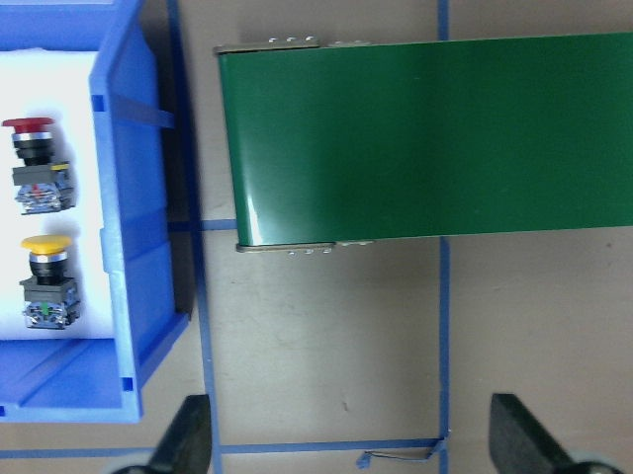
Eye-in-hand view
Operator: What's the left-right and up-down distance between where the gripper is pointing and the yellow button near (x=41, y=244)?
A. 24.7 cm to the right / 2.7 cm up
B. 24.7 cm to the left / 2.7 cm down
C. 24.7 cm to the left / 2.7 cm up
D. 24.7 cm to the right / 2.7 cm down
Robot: C
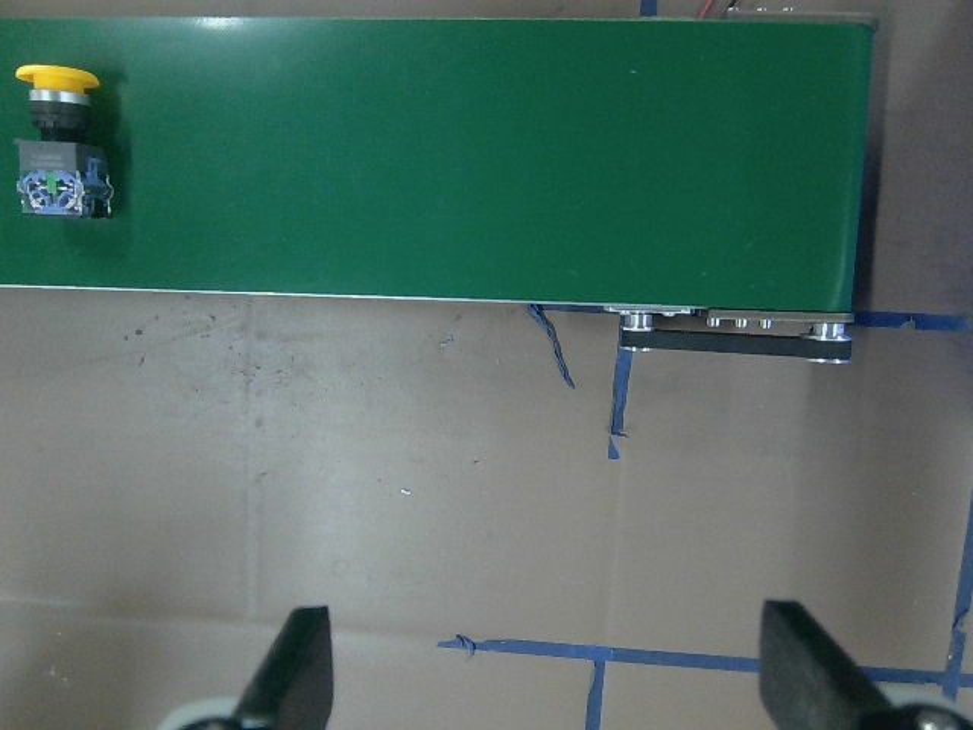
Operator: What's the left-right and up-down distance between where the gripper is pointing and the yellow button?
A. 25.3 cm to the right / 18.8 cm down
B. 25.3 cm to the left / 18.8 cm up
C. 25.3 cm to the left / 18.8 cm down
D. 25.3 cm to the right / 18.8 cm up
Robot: B
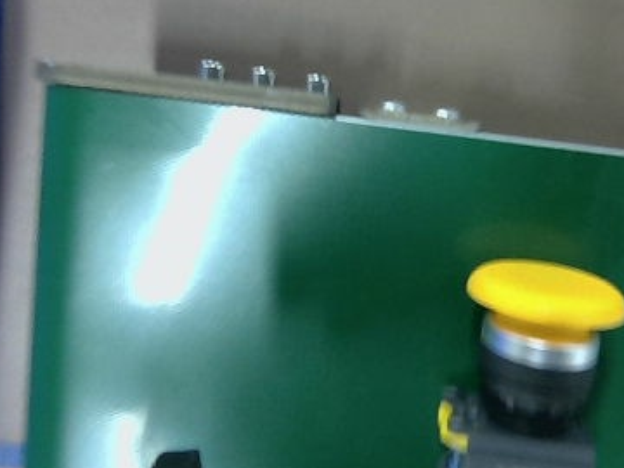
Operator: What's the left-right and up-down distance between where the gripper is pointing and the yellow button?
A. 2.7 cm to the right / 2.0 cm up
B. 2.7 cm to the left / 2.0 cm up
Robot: A
